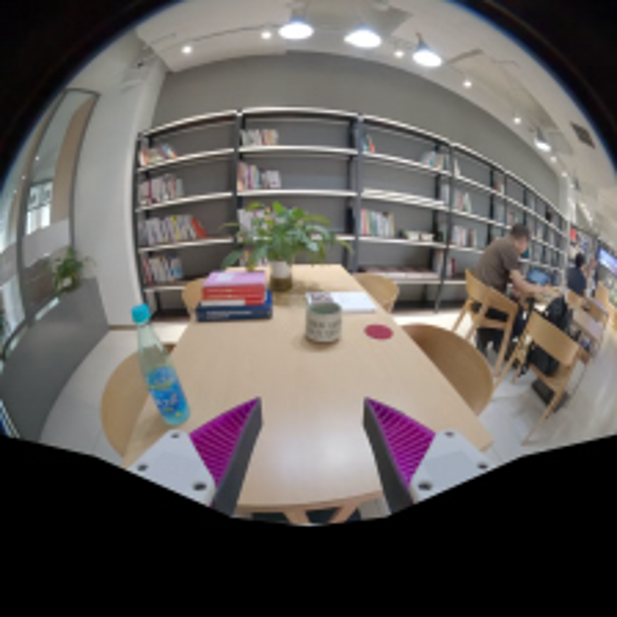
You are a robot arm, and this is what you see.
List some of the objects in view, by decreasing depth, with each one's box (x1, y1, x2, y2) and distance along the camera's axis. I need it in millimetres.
1. stacked book: [361, 209, 394, 237], 2188 mm
2. stacked book: [140, 253, 182, 284], 2122 mm
3. stacked book: [138, 215, 207, 245], 1960 mm
4. stacked book: [237, 163, 281, 190], 1866 mm
5. stacked book: [140, 174, 185, 207], 1759 mm
6. stacked book: [138, 143, 176, 165], 1604 mm
7. wooden chair: [355, 273, 399, 311], 1273 mm
8. open white book: [306, 292, 375, 314], 883 mm
9. stacked book: [196, 270, 273, 322], 740 mm
10. red round coaster: [364, 325, 394, 339], 710 mm
11. wooden chair: [402, 325, 493, 413], 682 mm
12. white ceramic mug: [306, 303, 342, 342], 614 mm
13. blue plastic bottle: [132, 303, 190, 424], 324 mm

